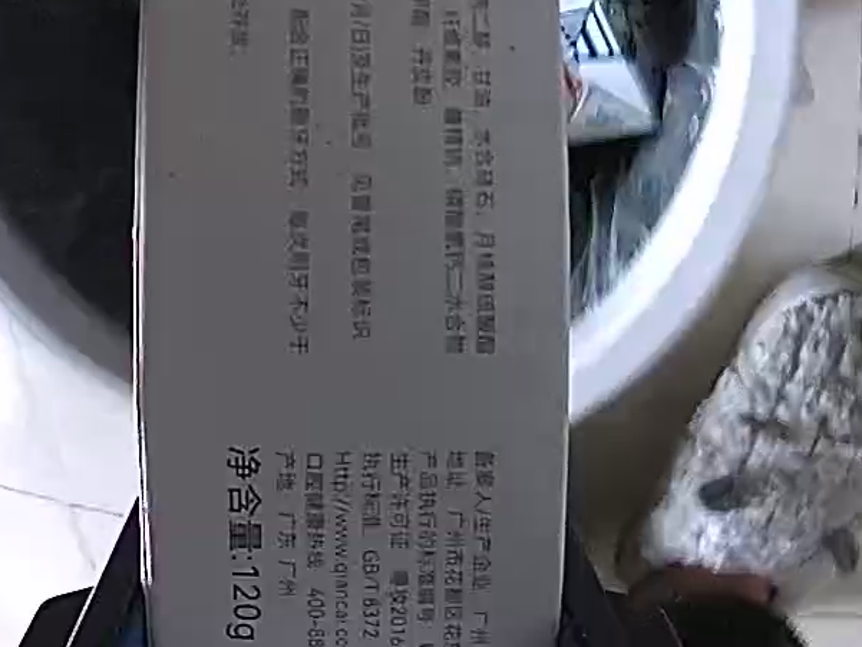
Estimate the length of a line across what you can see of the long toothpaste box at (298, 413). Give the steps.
Physical size ~ 4.7 cm
Endpoints: (136, 413), (568, 413)
Size in pixels = 568 - 136 = 432 px
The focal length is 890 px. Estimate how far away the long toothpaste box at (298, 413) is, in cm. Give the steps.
Distance = focal length * physical size / size in pixels = 890 * 4.7 / 432 = 9.7 cm
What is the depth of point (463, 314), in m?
0.094
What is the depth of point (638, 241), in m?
0.194
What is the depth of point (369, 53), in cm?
9.3
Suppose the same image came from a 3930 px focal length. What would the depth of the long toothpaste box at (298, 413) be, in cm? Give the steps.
Distance = focal length * physical size / size in pixels = 3930 * 4.7 / 432 = 42.8 cm
